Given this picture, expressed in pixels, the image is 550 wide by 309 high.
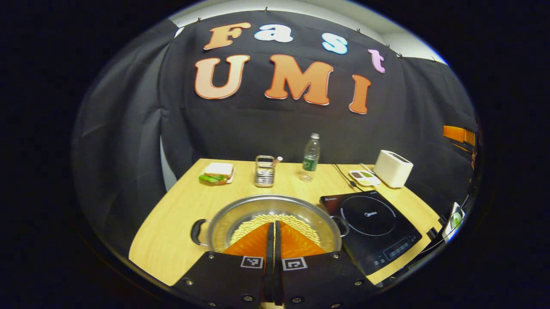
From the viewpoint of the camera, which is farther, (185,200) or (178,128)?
(178,128)

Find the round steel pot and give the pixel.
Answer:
(275, 214)

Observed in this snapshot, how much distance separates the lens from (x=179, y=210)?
0.310m

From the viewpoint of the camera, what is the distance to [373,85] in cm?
54.5

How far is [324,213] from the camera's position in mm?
276

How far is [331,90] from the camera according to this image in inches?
23.85

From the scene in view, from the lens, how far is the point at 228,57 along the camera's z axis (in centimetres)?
51.7

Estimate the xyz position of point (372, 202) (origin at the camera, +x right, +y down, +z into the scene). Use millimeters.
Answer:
(323, 172, 344)

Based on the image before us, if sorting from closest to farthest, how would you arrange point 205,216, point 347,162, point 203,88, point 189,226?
1. point 189,226
2. point 205,216
3. point 203,88
4. point 347,162

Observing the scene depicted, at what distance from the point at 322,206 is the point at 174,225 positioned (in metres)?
0.425

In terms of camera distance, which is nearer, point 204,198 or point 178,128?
point 204,198

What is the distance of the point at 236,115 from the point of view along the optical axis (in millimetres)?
685

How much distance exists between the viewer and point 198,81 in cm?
56.1

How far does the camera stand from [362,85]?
0.564 meters

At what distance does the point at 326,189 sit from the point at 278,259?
48.5cm

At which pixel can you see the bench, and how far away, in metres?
(172, 223), 0.251 metres

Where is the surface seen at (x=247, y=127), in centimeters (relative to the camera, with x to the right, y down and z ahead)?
(-14.4, -18.4, 72.3)

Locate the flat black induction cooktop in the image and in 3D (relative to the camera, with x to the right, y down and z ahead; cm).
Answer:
(371, 223), at (26.7, 20.7, 26.2)

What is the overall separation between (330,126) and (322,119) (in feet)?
0.201

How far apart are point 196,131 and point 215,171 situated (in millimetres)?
388
